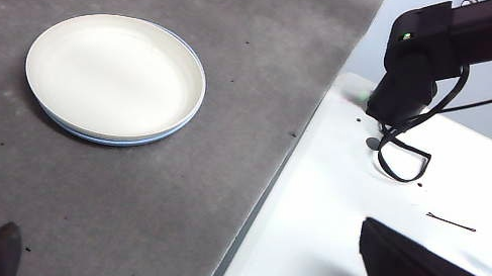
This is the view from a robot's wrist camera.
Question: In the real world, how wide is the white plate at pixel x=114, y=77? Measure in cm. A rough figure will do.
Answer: 20 centimeters.

